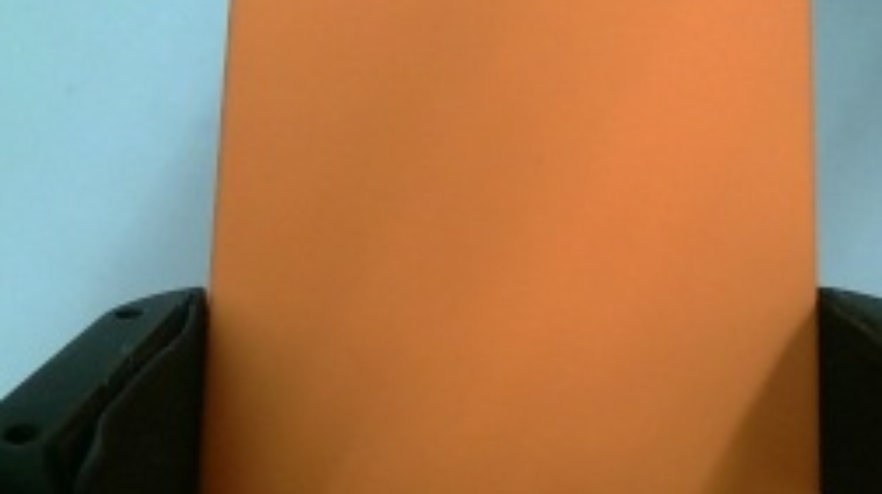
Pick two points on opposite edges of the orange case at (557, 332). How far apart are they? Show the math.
Real size ~ 6.9 cm
Edge pixels: (211, 332), (813, 332)
Apparent size = 813 - 211 = 602 px
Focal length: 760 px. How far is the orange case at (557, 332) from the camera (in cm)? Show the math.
Distance from the camera = focal length * real size / apparent size = 760 * 6.9 / 602 = 8.7 cm
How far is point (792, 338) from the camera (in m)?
0.087
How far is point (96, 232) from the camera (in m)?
0.205
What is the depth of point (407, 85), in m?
0.088
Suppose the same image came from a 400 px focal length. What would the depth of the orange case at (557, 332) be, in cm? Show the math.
Distance from the camera = focal length * real size / apparent size = 400 * 6.9 / 602 = 4.6 cm
